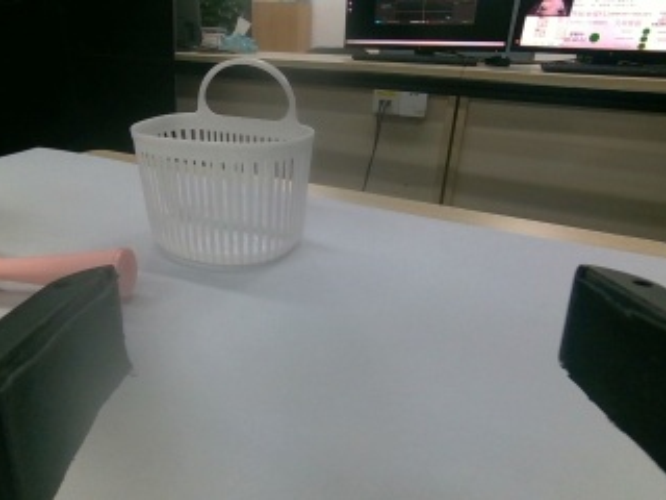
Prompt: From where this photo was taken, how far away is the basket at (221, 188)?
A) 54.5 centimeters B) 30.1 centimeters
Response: B

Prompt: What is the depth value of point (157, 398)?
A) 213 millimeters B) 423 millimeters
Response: A

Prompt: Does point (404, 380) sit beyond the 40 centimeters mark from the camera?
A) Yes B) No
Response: B

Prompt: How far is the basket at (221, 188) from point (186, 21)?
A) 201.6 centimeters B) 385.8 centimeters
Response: A

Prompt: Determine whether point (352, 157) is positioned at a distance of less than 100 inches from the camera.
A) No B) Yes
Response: B

